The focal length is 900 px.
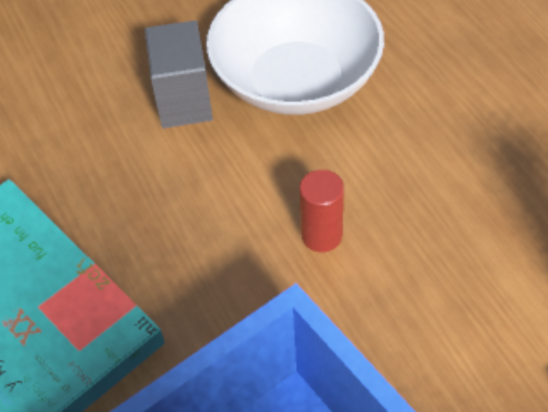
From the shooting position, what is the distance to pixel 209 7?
0.669 meters

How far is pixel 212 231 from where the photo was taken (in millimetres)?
553

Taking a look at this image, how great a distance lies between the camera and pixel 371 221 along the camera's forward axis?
0.552 meters

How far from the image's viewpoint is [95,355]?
1.600 feet

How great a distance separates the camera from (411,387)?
1.600 ft

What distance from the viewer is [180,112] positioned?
0.592 m

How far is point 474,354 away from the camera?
0.497 meters
